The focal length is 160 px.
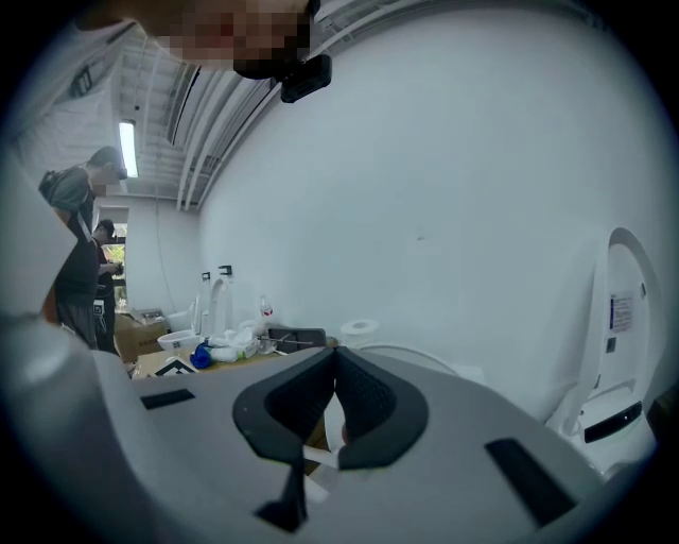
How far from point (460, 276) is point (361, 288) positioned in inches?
13.47

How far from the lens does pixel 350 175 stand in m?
0.607

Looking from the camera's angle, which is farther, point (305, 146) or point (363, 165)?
point (305, 146)

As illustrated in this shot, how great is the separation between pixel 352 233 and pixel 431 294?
1.180ft

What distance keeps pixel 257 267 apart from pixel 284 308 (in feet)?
1.355

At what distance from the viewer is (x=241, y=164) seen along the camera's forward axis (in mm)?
1314

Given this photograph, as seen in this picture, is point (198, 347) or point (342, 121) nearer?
point (198, 347)

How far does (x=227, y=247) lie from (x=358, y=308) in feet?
5.226

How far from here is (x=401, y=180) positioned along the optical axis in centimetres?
49.2

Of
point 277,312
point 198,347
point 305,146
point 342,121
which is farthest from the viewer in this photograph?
point 277,312

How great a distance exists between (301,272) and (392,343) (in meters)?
0.529

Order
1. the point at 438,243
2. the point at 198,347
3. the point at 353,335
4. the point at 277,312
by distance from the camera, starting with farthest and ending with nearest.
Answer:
the point at 277,312, the point at 198,347, the point at 438,243, the point at 353,335

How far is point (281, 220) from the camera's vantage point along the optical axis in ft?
2.914

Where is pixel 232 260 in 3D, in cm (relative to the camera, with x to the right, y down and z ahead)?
(-104.9, -8.9, 140.3)

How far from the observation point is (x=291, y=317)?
87.2cm

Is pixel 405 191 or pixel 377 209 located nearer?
pixel 405 191

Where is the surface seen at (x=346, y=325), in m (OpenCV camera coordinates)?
(0.018, 0.145, 0.402)

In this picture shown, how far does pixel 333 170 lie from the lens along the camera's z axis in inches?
25.74

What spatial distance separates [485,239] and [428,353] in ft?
1.294

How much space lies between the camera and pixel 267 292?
3.323 ft

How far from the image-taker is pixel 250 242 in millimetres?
1138

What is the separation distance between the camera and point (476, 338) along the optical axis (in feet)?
1.215

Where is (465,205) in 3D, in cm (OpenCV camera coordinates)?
(37.3, -19.1, 38.5)
